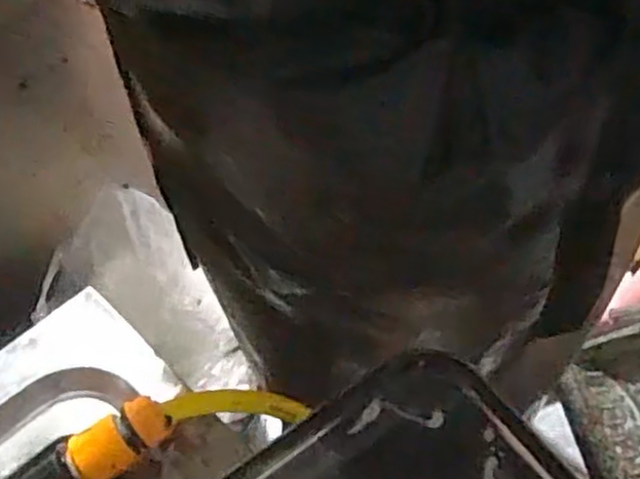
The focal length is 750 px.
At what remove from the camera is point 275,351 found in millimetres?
779

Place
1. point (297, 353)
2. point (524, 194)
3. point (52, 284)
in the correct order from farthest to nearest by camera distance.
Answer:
point (52, 284), point (297, 353), point (524, 194)

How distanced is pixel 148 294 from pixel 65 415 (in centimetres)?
53.4

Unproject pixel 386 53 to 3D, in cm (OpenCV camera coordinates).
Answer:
(2.7, -7.5, 31.6)

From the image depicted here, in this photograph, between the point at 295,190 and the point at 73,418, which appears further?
the point at 73,418

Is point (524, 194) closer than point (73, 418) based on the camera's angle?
Yes

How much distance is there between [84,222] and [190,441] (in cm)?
68.1

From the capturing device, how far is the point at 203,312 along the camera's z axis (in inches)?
40.23

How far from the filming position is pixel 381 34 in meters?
0.316

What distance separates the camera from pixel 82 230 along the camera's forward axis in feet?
3.491

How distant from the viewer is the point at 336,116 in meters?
0.328

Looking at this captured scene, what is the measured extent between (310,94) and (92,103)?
0.825 metres

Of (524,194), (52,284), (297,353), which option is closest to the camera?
(524,194)

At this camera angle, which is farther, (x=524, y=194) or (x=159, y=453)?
(x=159, y=453)

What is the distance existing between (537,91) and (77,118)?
87.1 centimetres

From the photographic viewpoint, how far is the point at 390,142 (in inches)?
12.94

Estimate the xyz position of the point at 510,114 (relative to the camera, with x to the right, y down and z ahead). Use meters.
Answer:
(0.078, -0.050, 0.313)

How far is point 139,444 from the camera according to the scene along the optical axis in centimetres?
43.7

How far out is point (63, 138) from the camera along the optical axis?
1.052 metres

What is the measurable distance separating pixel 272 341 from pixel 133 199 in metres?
0.387

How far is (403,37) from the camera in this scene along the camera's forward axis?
0.314m

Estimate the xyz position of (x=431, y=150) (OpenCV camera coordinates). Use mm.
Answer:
(48, -37, 326)

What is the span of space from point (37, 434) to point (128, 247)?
1.857 ft
